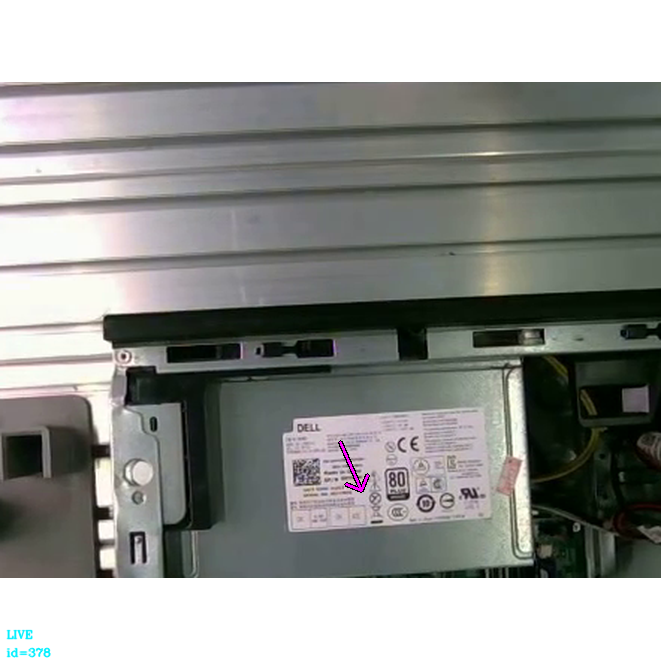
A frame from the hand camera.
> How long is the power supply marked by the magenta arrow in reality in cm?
Approximately 11.1cm
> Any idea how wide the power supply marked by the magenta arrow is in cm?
Approximately 7.8cm
